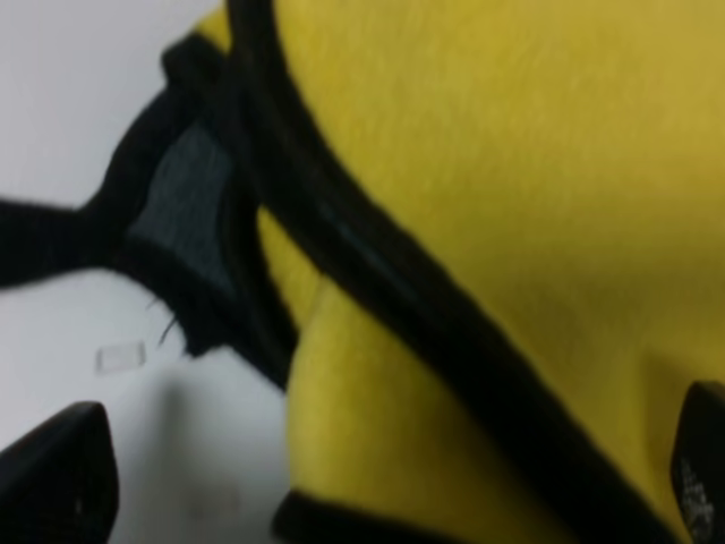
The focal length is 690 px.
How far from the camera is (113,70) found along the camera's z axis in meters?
0.142

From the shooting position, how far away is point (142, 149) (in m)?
0.142

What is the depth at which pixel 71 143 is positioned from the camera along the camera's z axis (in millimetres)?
138

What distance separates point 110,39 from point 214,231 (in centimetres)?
4.5

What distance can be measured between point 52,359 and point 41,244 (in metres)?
0.022

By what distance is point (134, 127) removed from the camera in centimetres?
14.2

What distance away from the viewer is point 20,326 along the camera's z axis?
13.1 cm

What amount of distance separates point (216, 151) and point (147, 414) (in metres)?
0.056

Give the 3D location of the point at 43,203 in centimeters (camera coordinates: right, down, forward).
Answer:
(-6.1, -1.3, 13.4)

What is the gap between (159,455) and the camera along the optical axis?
5.33 inches

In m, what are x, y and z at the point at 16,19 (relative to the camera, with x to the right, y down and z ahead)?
(-0.068, -0.049, 0.138)

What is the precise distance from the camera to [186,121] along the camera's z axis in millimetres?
145

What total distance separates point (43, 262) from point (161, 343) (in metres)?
0.027

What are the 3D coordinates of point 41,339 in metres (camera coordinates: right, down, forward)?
(-0.060, 0.013, 0.132)

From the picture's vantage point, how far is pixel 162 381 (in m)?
0.137

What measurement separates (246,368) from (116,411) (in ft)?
0.085

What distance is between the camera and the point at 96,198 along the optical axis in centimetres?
13.8
